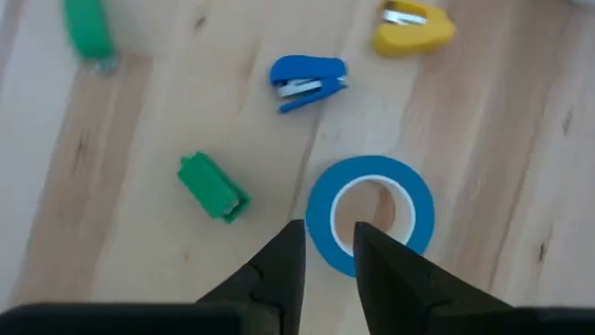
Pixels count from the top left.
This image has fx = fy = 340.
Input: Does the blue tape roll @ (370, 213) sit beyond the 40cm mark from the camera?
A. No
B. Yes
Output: A.
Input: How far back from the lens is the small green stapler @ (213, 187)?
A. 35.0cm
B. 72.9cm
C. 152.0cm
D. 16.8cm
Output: D.
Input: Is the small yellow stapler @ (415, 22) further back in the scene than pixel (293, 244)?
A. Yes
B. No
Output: A.
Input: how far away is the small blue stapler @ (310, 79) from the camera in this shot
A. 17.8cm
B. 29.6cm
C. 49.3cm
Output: A.
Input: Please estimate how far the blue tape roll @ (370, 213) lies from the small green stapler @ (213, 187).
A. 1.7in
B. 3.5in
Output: B.
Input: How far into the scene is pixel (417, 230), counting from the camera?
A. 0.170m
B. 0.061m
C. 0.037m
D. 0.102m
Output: A.
